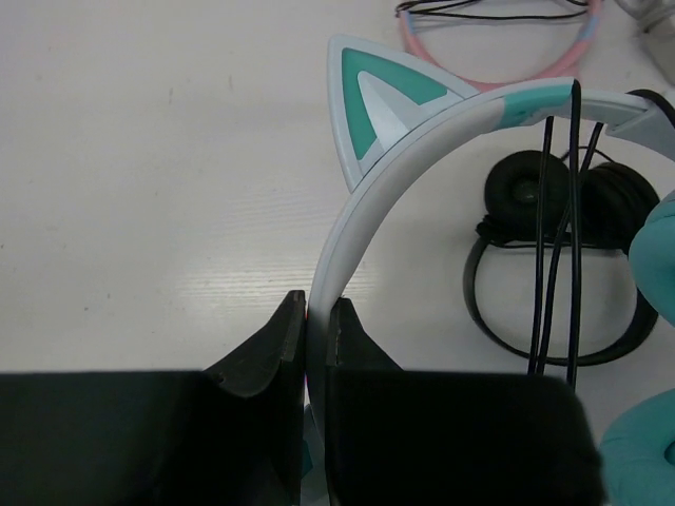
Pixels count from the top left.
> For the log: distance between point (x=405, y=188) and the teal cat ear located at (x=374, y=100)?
30 millimetres
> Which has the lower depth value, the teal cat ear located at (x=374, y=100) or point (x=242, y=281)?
the teal cat ear located at (x=374, y=100)
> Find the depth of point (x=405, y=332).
366 millimetres
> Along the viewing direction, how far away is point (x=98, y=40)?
437 millimetres
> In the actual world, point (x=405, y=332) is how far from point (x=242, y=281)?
157 millimetres
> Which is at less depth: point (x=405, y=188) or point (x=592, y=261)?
point (x=405, y=188)
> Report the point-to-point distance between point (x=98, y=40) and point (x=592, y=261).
536 millimetres
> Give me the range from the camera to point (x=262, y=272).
387 millimetres
